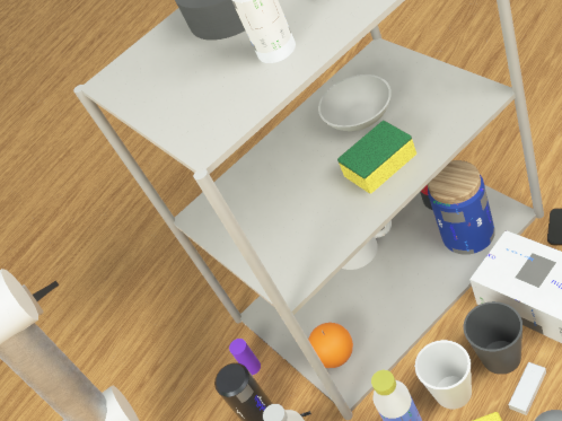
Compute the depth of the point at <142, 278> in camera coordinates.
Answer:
Approximately 148 centimeters.
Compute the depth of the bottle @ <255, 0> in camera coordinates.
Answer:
Approximately 80 centimeters.
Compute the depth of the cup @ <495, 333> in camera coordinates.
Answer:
Approximately 115 centimeters.
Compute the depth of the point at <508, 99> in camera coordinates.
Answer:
Approximately 108 centimeters.
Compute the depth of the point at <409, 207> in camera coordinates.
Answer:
Approximately 137 centimeters.
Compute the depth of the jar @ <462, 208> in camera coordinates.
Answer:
Approximately 117 centimeters.
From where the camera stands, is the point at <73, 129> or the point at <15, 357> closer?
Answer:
The point at <15, 357> is closer to the camera.
